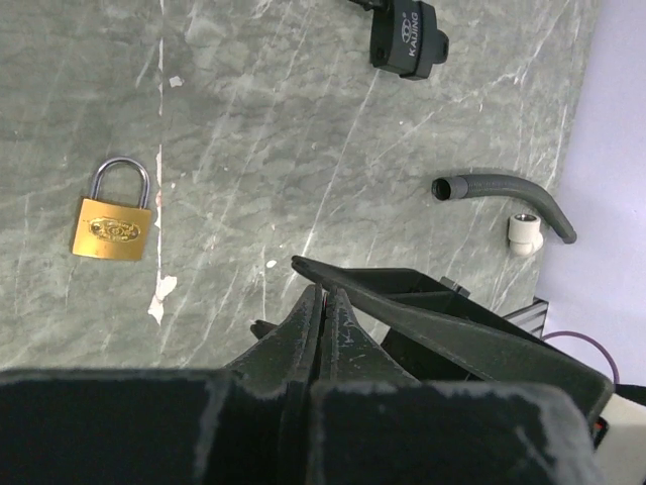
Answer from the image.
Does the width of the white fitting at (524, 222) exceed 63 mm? nope
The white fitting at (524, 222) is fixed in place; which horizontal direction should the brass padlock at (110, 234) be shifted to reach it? right
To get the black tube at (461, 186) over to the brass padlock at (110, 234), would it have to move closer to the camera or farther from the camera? closer
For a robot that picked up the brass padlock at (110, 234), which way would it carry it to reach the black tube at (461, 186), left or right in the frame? right
